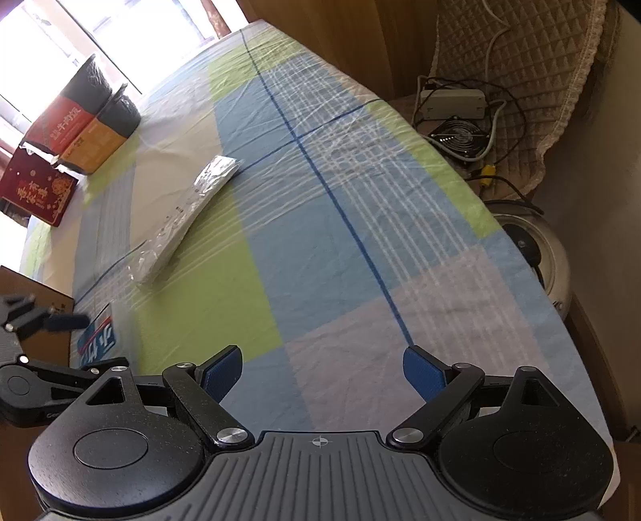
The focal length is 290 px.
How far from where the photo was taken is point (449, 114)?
1.873 feet

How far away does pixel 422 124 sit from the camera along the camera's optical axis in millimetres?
609

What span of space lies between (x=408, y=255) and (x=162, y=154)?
13.36 inches

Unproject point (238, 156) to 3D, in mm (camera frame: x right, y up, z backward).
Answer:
(-81, 124, -280)

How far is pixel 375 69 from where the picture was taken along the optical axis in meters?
0.657

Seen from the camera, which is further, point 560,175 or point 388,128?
point 560,175

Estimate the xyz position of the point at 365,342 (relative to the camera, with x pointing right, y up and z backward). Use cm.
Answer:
(2.9, -4.0, -18.0)

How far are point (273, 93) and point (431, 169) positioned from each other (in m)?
0.218

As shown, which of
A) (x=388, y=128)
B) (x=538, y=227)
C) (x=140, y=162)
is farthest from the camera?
(x=140, y=162)

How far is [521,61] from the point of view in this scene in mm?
352

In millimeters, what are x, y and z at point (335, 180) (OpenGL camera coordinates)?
(14, 77, -230)

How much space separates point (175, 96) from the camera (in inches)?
15.86

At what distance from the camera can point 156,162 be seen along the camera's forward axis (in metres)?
0.336

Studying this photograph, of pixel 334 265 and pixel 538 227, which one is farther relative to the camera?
pixel 538 227

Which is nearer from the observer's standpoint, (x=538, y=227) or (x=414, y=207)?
(x=414, y=207)

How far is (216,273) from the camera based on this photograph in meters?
0.236

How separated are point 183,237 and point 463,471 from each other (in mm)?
271

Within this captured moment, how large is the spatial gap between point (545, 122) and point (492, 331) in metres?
0.523

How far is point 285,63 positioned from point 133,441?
42.4cm

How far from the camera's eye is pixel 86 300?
296mm

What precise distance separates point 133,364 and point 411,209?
275mm

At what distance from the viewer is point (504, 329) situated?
0.154 metres

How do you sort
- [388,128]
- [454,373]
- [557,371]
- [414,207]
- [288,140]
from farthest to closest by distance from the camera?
[288,140] > [388,128] > [414,207] > [557,371] > [454,373]
